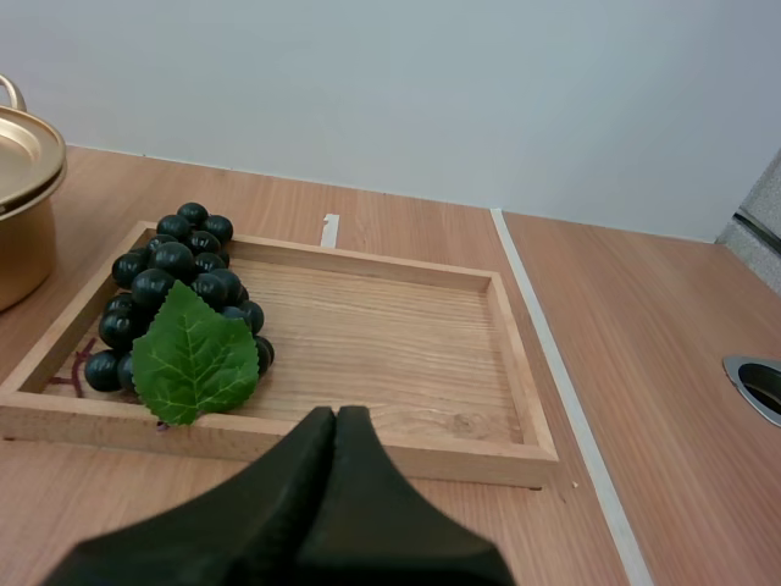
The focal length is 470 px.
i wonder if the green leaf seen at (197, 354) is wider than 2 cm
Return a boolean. true
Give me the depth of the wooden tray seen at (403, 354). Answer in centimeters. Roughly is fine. The camera is 29 cm from the wooden tray seen at (403, 354).
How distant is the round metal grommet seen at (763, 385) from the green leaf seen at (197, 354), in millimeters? Around 386 mm, point to point.
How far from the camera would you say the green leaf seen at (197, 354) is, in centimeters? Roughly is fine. 21 cm from the camera.
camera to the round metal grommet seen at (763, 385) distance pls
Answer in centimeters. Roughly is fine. Looks like 34 cm.
